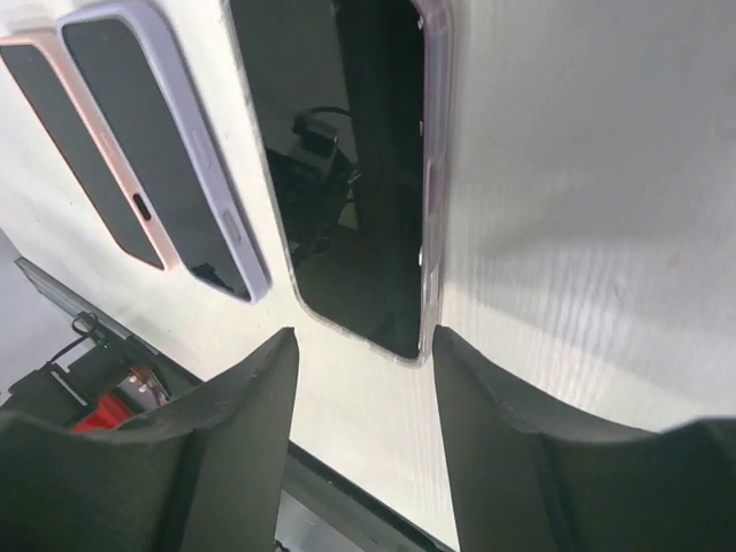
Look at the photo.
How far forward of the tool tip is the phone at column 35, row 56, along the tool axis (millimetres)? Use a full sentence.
Moving straight along its axis, the tool tip reaches the level of the phone at column 35, row 56 after 155 millimetres.

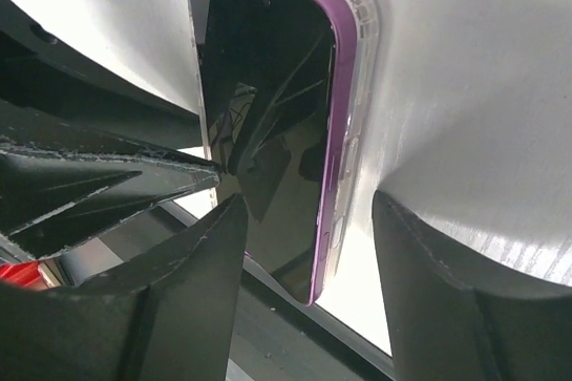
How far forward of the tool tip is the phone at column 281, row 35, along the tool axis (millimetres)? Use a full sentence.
Moving straight along its axis, the tool tip reaches the level of the phone at column 281, row 35 after 20 millimetres.

